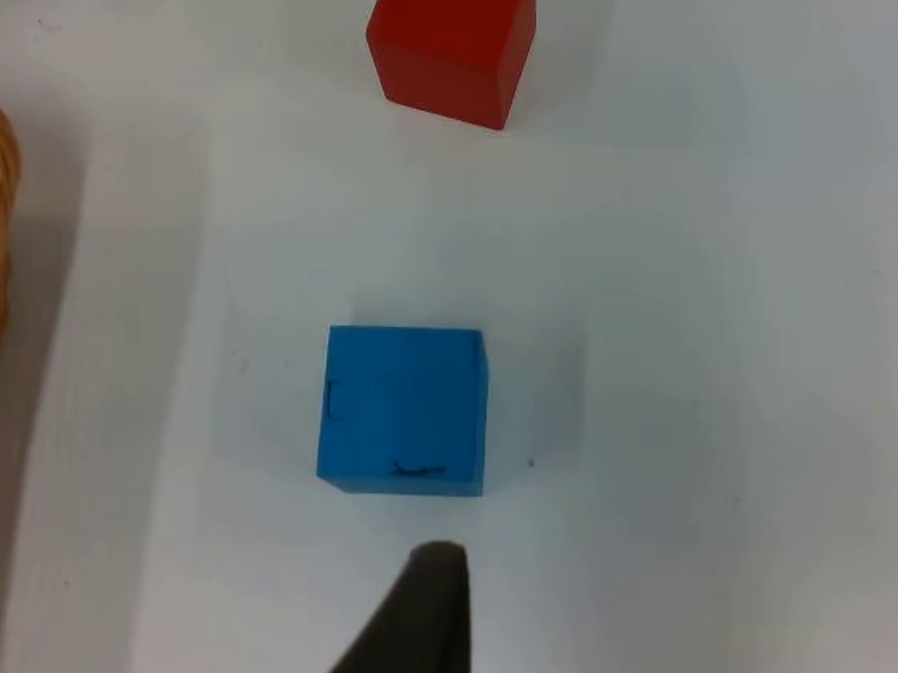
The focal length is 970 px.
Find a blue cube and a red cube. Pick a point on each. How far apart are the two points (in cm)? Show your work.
Blue cube: at (404, 409), depth ≈ 30.4 cm
Red cube: at (452, 29), depth ≈ 34.3 cm
Difference in the image plane ≈ 13.1 cm
Depth difference = 34.3 − 30.4 = 3.9 cm
Total distance = √(difference in the image plane² + depth difference²) = √(13.1² + 3.9²) = 13.7 cm
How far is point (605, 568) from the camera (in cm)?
33.8
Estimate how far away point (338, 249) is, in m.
0.374
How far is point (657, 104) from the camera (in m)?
0.387
